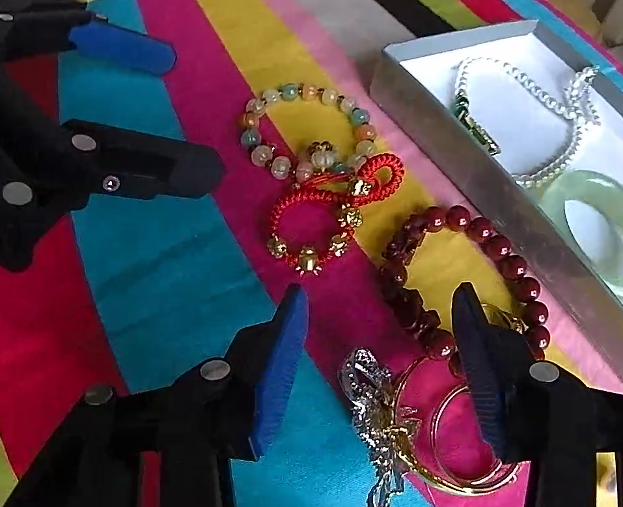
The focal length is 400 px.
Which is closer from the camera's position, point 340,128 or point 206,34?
point 340,128

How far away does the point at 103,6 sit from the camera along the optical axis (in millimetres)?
230

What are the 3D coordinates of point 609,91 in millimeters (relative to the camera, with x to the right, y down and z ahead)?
(213, -112, 212)

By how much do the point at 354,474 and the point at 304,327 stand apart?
57mm

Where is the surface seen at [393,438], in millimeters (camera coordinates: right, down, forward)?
(24, 60, 118)

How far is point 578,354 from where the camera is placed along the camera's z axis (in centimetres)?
14.7

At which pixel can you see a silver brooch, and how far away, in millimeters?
(378,418), 122 millimeters

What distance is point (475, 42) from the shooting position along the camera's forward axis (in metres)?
0.21

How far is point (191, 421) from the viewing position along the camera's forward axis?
69 millimetres

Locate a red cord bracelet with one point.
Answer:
(326, 216)

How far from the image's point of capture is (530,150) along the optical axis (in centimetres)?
19.8

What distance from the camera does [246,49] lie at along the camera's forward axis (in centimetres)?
21.4

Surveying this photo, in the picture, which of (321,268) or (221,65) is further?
(221,65)

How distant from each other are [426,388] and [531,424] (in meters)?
0.07

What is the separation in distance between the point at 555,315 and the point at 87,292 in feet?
0.65

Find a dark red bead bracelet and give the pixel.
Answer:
[468, 274]

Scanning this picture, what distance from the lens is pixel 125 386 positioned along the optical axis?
0.13 metres

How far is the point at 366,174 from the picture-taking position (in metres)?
0.16

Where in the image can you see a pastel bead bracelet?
(306,124)

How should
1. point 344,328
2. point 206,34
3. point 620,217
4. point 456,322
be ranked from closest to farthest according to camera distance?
point 456,322 < point 344,328 < point 620,217 < point 206,34

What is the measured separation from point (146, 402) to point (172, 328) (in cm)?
6.4

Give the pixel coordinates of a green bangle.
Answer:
[605,229]

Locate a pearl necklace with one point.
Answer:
[560,105]
